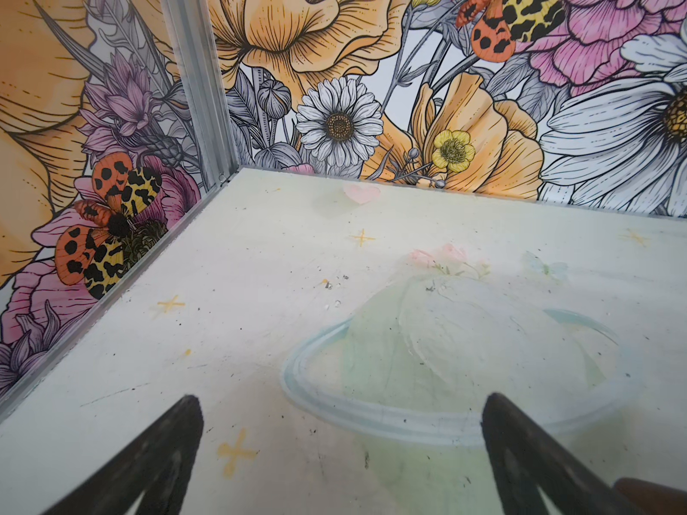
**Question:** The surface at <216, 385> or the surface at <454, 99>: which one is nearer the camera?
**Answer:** surface at <216, 385>

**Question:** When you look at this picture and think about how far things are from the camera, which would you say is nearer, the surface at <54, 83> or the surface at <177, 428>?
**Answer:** surface at <177, 428>

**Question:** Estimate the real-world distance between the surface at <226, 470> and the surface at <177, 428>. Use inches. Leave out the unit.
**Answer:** 4.6

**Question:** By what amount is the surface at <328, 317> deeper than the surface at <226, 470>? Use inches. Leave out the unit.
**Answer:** 3.1

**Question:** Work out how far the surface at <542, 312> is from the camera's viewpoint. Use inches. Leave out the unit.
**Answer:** 10.3

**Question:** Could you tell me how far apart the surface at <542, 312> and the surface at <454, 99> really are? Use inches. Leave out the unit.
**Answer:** 10.5

